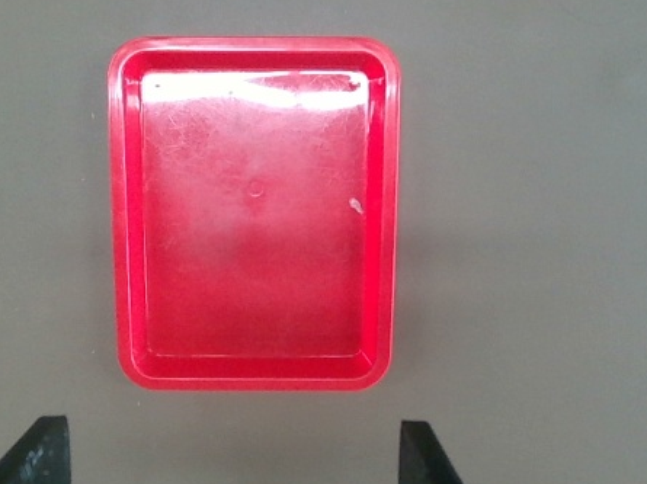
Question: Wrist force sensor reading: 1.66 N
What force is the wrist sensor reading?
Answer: 1.66 N

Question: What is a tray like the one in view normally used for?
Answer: It is normally used for holding or carrying things.

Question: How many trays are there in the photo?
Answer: There is one tray.

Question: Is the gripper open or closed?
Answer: It is open.

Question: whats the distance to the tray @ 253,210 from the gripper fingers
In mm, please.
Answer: 395mm

